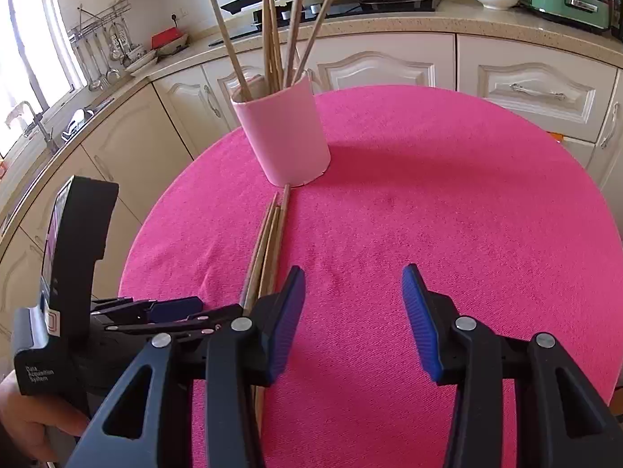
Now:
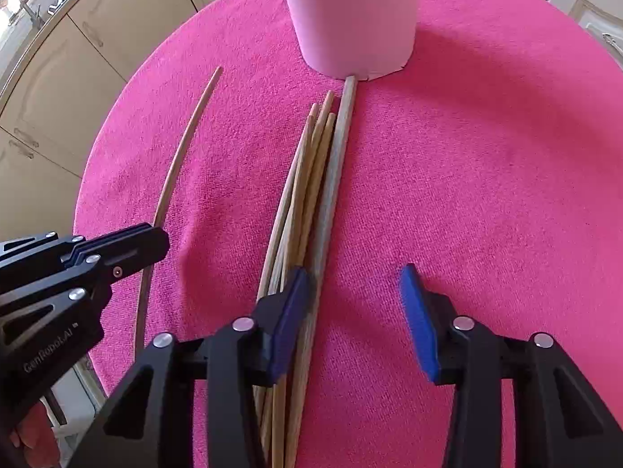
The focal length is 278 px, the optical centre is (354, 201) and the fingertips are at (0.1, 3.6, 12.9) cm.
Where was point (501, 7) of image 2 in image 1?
[394, 109]
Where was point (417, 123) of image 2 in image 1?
[332, 200]
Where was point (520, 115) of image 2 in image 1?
[400, 176]
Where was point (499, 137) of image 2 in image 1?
[383, 193]
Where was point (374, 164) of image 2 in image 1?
[308, 226]
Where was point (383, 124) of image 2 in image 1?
[312, 205]
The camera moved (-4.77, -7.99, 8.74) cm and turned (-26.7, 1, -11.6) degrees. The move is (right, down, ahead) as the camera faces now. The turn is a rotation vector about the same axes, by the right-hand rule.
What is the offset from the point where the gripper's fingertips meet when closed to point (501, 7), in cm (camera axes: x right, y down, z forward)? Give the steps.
Same point in image 1: (394, 109)
Lens distortion: too large to triangulate
Depth by eye ≈ 18.4 cm
Right of the camera ≈ 13.8 cm
Down from the camera ≈ -18.1 cm
From the fingertips = (right, down, depth) - fingertips = (13.8, -18.1, 18.4) - (0.1, 3.6, 12.9) = (13.7, -21.7, 5.5) cm
Between the fingers? no
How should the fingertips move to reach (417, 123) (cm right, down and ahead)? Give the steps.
Same point in image 1: (332, 200)
Lens distortion: small
Without the rotation = (332, 200) rotated by (26.7, -1, 11.6) degrees = (339, 55)
Parallax in x = 339 - 417 = -78 px
Pixels from centre = 339 - 354 = -15 px
Depth = (focal length * move right - pixels from centre * move ahead) / parallax = (278 * (-4.77) - (-15) * 8.74) / (-78) = (-1326.06 - (-131.1)) / (-78) = -1194.96 / (-78) = 15.3 cm
Right of the camera ≈ 3.7 cm
Down from the camera ≈ -4.5 cm
From the fingertips = (right, down, depth) - fingertips = (3.7, -4.5, 15.3) - (0.1, 3.6, 12.9) = (3.6, -8.1, 2.4) cm
Between the fingers? no
